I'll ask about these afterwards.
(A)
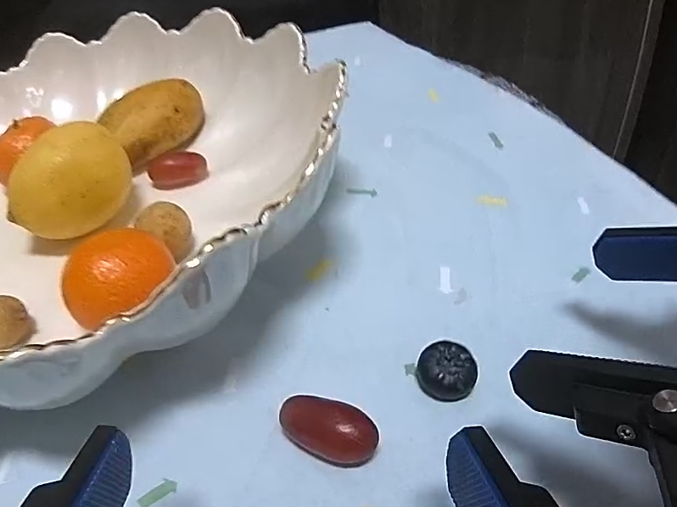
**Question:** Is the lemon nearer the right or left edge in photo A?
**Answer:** Left.

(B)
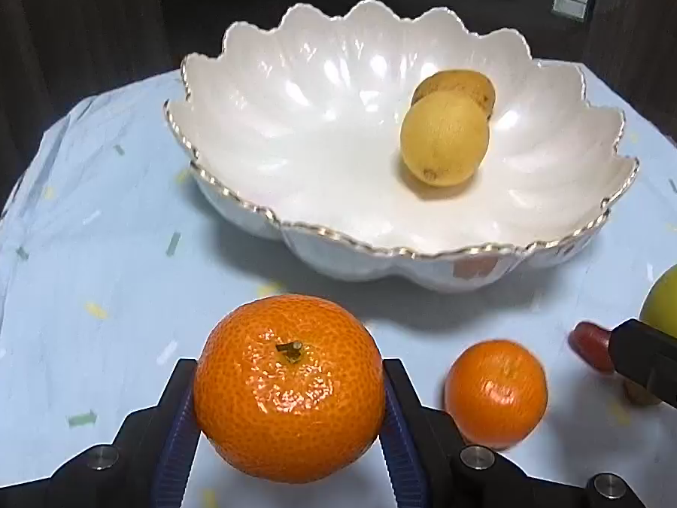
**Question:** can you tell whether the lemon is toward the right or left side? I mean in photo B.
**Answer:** Right.

